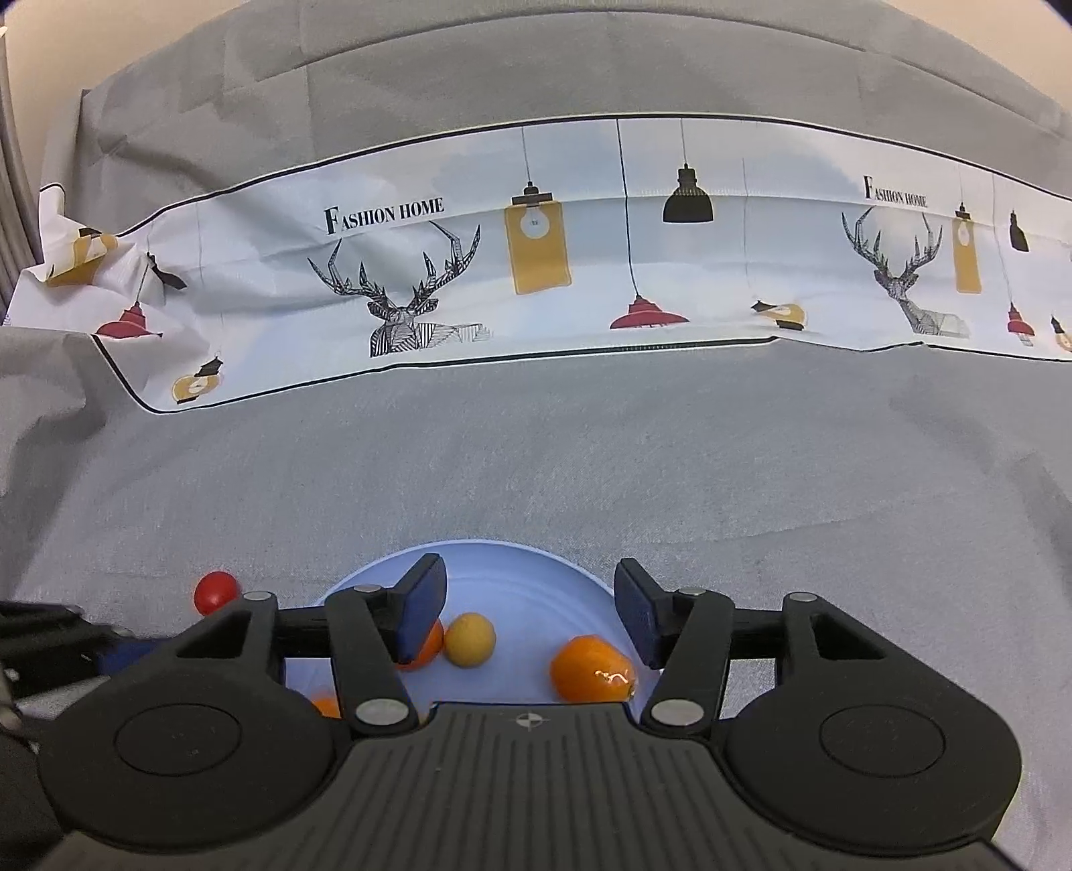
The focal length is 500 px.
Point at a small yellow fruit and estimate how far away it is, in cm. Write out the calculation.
Location: (470, 641)
Edges: (443, 640), (496, 640)
Size in pixels = 496 - 443 = 53 px
Actual size ≈ 2.7 cm
Depth = focal length * actual size / size in pixels = 500 * 2.7 / 53 = 25.5 cm
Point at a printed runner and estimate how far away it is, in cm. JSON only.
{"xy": [569, 267], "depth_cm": 52.1}
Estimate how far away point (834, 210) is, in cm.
46.8
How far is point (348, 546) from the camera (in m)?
0.311
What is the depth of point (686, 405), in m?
0.385
